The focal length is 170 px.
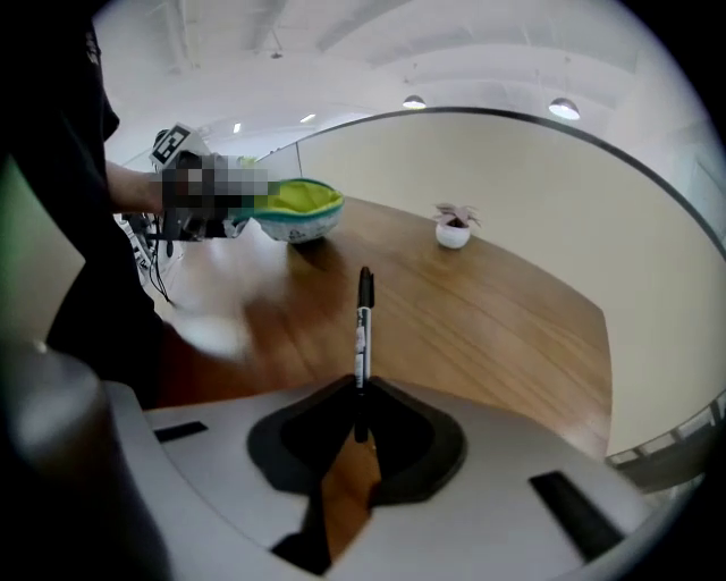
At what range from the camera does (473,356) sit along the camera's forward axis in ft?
0.472

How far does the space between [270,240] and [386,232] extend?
261 millimetres

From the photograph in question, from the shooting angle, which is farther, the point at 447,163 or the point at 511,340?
the point at 447,163

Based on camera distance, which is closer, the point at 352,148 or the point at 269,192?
the point at 269,192

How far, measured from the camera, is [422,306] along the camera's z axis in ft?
0.640

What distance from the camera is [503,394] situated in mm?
113

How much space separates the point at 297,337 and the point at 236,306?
0.114 metres

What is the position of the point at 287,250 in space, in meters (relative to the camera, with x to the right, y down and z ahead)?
(-0.149, -0.076, 0.309)

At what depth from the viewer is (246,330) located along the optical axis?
0.173 meters

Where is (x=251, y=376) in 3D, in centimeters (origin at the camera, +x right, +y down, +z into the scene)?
(-10.7, 8.2, 13.4)

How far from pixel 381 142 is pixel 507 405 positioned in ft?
1.985

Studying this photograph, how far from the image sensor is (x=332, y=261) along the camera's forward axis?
0.894ft

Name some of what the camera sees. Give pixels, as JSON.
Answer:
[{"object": "pen", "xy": [363, 323]}, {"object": "pouch", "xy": [297, 208]}]

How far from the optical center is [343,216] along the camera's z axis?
44.2 centimetres

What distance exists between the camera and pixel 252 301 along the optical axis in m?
0.209

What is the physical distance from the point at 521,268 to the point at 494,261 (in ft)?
0.192

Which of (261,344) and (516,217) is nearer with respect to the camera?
(261,344)

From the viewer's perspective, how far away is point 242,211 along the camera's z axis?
17.0 centimetres
